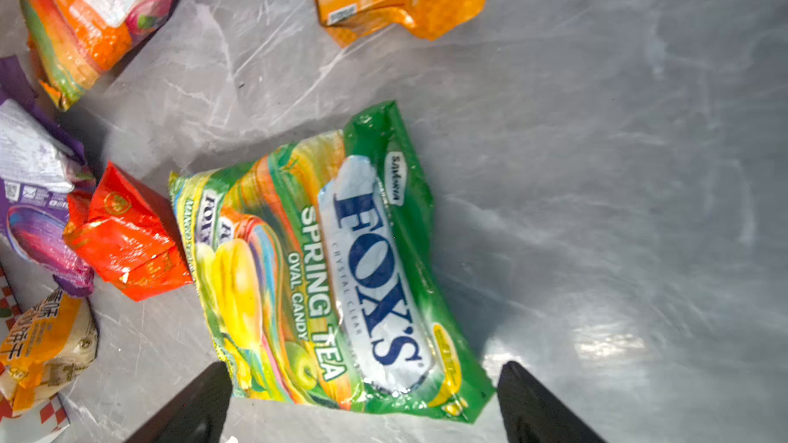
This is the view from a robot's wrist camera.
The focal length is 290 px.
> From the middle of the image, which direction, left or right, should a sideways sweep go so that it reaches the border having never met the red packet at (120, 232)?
right
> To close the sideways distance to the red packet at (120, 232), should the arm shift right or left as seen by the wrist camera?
left
